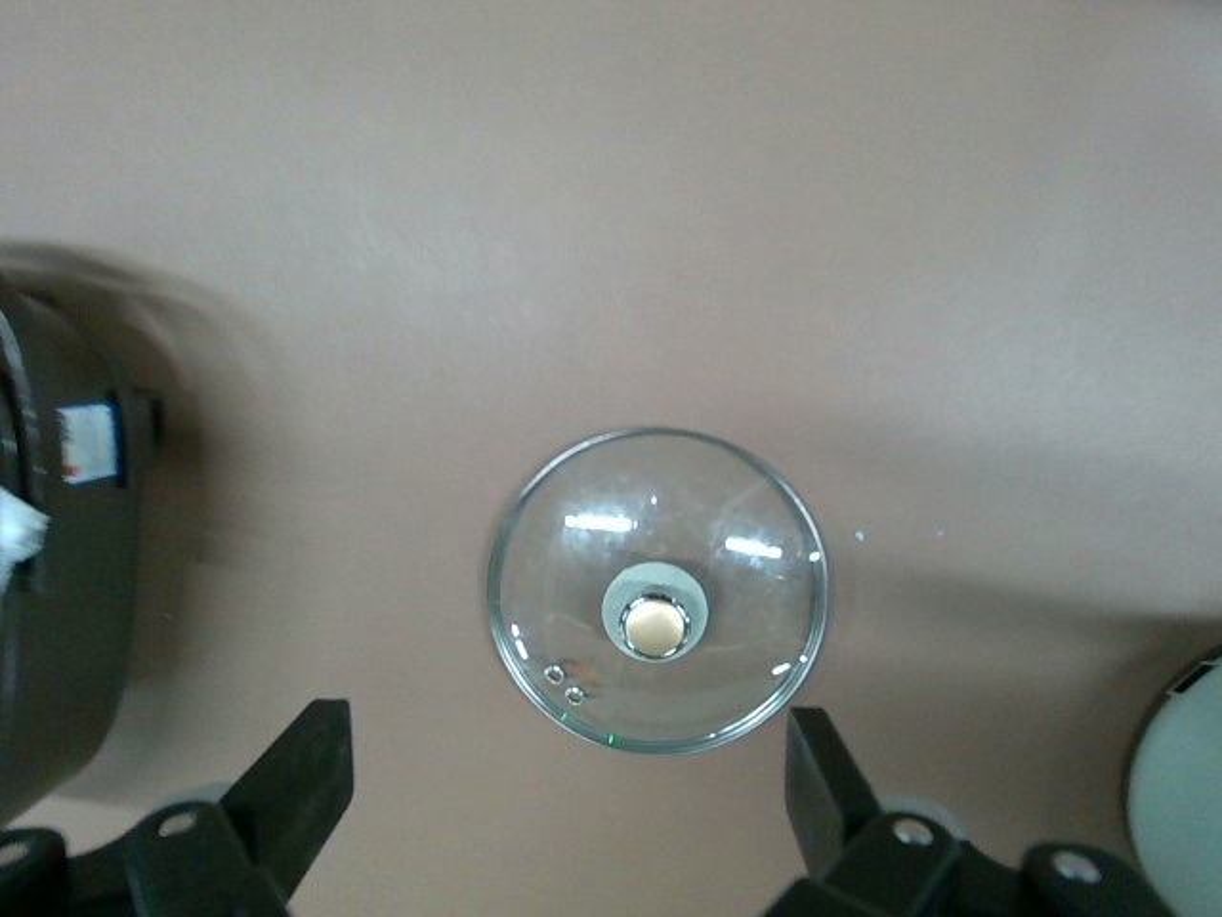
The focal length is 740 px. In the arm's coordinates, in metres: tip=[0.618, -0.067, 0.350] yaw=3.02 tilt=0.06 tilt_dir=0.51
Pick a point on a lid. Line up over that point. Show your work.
Lid: at (659, 572)
Where the gripper would land: (626, 492)
Error right in the picture: about 0.022 m
Error up in the picture: about -0.048 m
Picture right, in the arm's axes = (cos(yaw), sin(yaw)) = (cos(3.02), sin(3.02)) = (-0.993, 0.121)
Picture up, in the arm's axes = (-sin(yaw), cos(yaw)) = (-0.121, -0.993)
Move = error right * picture right + error up * picture up = 0.022 * (-0.993, 0.121) + (-0.048) * (-0.121, -0.993) = (-0.016, 0.050) m
Target = tip + move = (0.618, -0.067) + (-0.016, 0.050) = (0.602, -0.017) m
Length of the move = sqrt((-0.016)^2 + 0.050^2) = 0.052 m
Already lined up (within 0.02 m)? 0.052 >= 0.02, so no
